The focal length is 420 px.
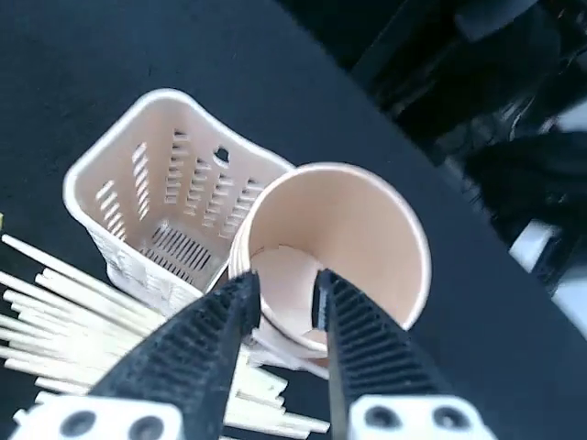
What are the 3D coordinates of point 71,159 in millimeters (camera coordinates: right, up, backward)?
(-167, 42, -322)

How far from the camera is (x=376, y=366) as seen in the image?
0.302 feet

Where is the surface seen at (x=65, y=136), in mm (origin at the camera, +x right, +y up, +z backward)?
(-173, 61, -325)

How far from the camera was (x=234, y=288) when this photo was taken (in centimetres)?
12.0

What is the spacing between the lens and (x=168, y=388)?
8.5 centimetres

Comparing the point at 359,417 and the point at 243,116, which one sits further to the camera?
the point at 243,116

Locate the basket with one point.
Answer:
[119,137]

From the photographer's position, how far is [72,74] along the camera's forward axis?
0.341 m

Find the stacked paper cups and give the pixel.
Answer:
(367,230)

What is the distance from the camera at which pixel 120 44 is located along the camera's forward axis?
362 mm

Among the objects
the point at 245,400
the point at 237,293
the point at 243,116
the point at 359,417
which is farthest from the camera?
the point at 243,116

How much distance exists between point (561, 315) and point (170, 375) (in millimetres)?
455

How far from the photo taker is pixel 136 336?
29.8 cm

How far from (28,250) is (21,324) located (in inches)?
2.01

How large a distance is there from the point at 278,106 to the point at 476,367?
29.9 cm

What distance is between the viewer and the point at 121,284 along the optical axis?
295 millimetres

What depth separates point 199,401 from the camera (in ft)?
0.270

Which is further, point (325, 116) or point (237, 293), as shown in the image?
point (325, 116)

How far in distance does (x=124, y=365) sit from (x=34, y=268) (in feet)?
0.820
